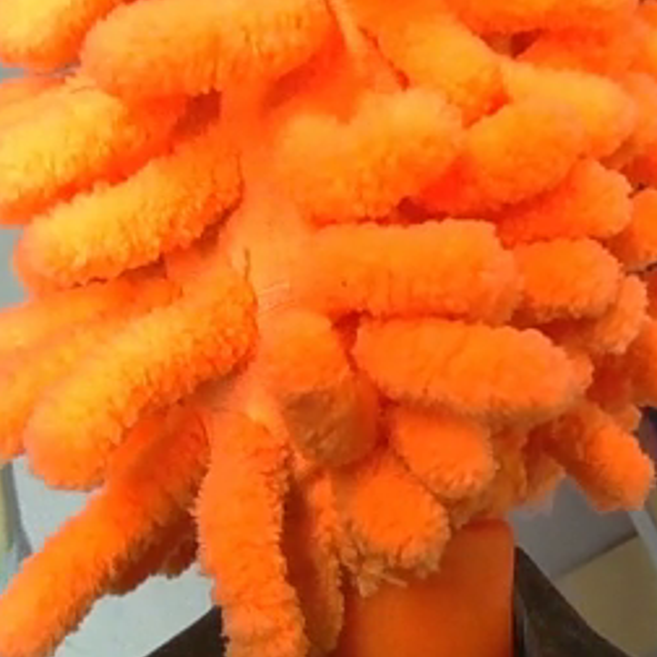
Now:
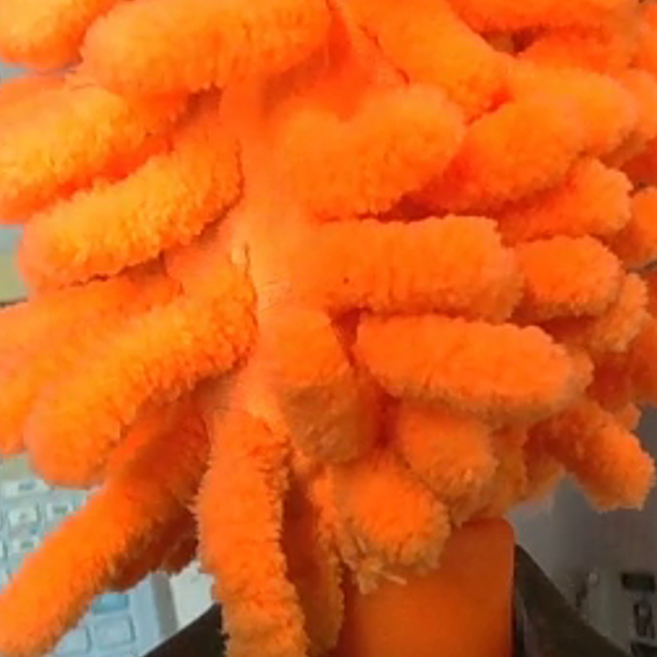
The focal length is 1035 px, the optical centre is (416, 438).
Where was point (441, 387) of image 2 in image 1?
moved
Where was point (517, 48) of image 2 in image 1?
moved
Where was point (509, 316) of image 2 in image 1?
moved
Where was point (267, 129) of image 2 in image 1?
moved
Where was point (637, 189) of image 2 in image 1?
moved
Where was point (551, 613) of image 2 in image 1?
on the gripper
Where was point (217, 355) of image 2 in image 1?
moved
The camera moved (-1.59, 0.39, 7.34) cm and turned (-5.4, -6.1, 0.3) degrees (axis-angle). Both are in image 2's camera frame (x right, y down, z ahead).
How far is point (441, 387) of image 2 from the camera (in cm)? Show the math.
Same point in image 1: it moved, so can't triangulate
Estimated depth: about 8.4 cm
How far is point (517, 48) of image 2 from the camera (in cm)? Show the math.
Same point in image 1: it moved, so can't triangulate
Estimated depth: about 9.5 cm
